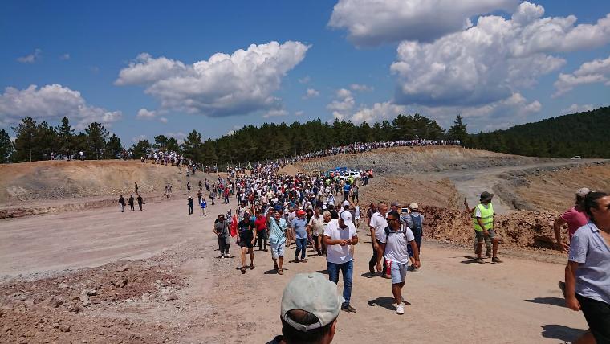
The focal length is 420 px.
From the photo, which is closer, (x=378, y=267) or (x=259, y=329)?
(x=259, y=329)

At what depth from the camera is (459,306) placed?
759 cm

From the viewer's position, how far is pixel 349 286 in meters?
7.48

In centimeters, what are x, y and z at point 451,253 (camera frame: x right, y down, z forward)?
(454, 252, 1287)

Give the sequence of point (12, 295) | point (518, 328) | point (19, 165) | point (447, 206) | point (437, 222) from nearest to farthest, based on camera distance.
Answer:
1. point (518, 328)
2. point (12, 295)
3. point (437, 222)
4. point (447, 206)
5. point (19, 165)

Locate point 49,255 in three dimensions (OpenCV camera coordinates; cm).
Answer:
(-1033, 339, 1678)

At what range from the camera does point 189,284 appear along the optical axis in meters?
10.7

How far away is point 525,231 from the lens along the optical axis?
1410 centimetres

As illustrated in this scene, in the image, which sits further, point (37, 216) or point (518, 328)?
point (37, 216)

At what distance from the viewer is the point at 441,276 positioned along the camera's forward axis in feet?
32.8

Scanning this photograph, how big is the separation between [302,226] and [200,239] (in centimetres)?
805

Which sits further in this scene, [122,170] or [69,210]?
[122,170]

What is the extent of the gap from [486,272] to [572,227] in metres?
4.23

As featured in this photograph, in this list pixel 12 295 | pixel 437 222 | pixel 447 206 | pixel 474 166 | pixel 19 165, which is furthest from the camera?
pixel 474 166

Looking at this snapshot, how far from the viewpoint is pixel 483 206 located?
10.2 meters

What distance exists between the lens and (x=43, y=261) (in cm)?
1568

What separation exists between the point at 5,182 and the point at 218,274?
4071 cm

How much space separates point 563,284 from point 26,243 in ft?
74.4

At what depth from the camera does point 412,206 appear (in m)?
10.3

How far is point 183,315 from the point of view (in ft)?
26.8

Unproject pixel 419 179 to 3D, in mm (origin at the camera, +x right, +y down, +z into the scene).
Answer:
(12371, 825, 44906)

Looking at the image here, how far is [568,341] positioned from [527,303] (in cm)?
181

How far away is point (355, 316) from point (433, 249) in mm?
7240
